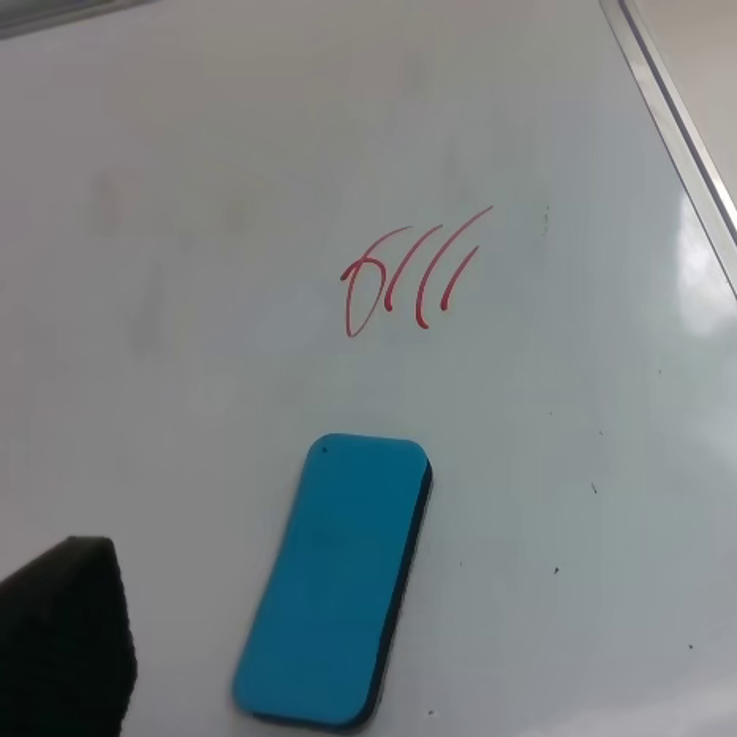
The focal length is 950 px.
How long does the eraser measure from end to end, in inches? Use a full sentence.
Taking its longest dimension, the eraser measures about 4.7in.
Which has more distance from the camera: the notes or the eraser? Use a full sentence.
Of the eraser and the notes, the more remote from the camera is the notes.
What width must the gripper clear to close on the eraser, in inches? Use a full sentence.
The width across the eraser works out to 2.2in.
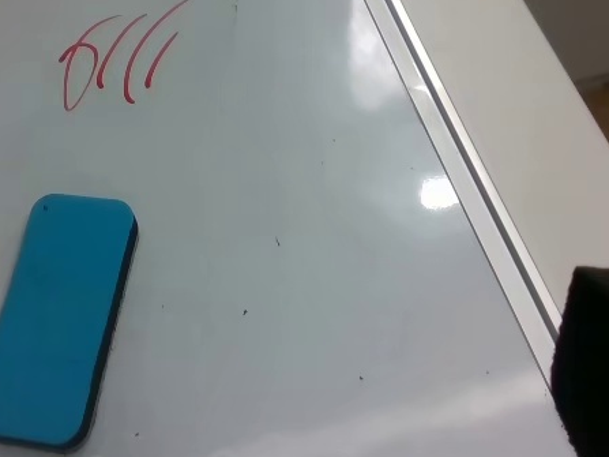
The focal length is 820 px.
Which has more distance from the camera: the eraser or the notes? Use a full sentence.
Of the notes and the eraser, the more remote from the camera is the notes.
